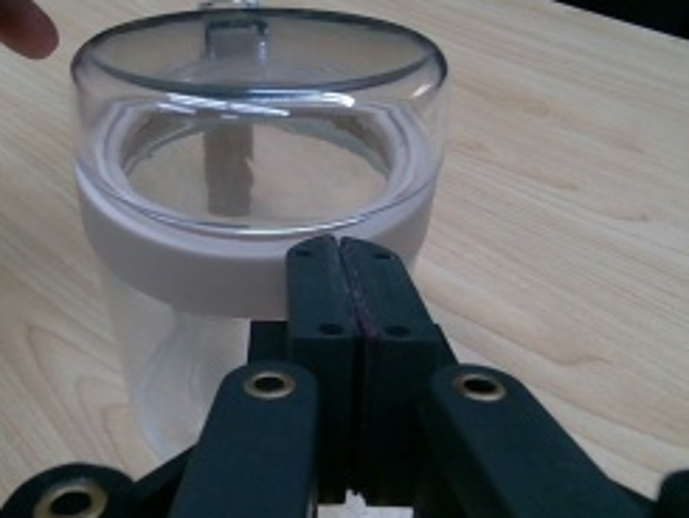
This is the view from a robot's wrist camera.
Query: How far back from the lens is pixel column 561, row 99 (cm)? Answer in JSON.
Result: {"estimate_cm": 36.9}
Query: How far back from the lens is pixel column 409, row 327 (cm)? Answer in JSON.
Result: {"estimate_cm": 8.2}
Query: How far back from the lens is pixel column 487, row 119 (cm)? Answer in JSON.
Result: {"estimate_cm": 34.3}
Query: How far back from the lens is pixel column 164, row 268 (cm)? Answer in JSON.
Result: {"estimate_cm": 11.3}
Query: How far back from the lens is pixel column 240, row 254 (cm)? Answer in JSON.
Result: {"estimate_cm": 9.3}
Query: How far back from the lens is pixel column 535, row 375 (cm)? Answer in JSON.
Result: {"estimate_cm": 21.3}
